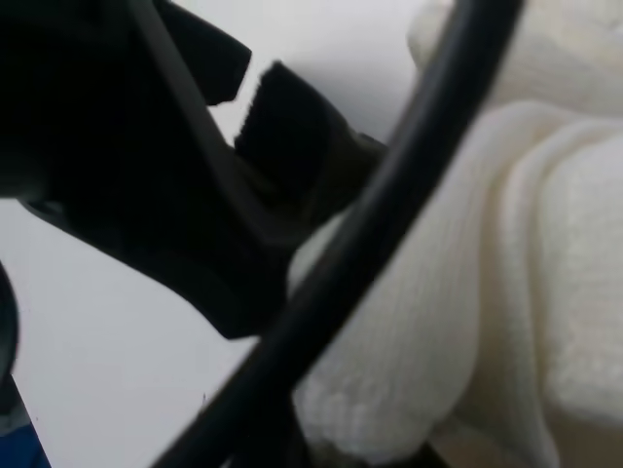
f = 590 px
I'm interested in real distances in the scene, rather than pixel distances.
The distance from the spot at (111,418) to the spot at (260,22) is 8.3 in.
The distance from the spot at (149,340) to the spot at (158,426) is 1.6 in.
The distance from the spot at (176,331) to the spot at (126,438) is 3.0 in.
